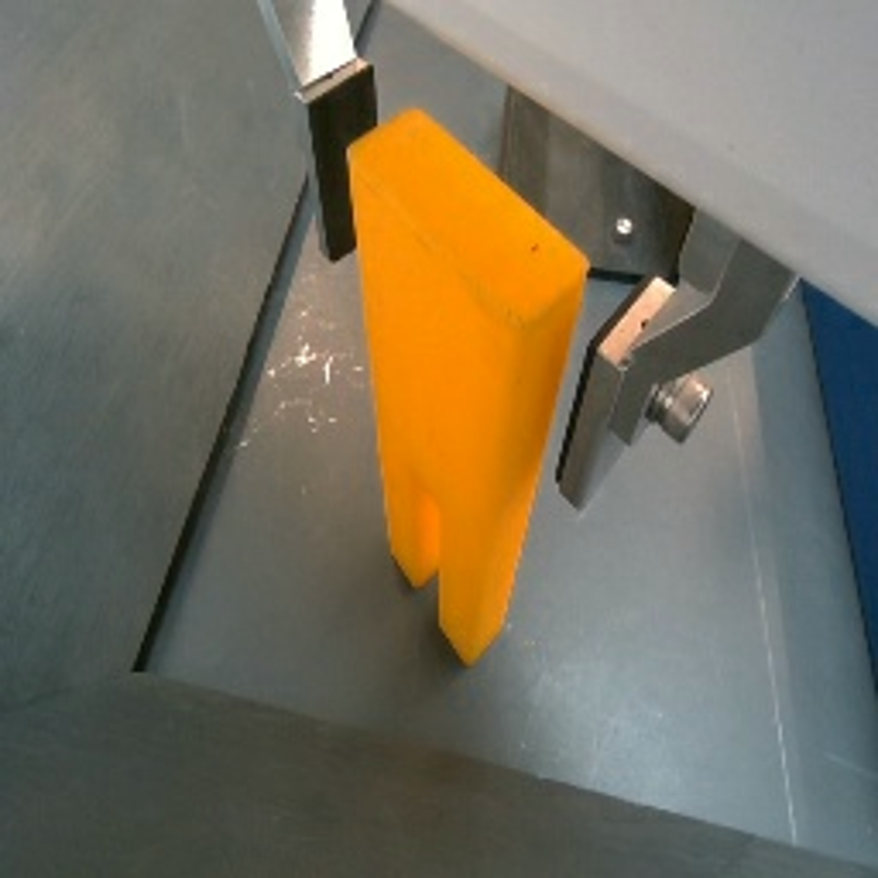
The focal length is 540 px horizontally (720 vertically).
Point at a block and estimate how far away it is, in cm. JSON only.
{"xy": [471, 296], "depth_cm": 9.8}
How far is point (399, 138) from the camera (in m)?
0.115
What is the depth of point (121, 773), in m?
0.158
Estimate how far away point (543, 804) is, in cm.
18.1
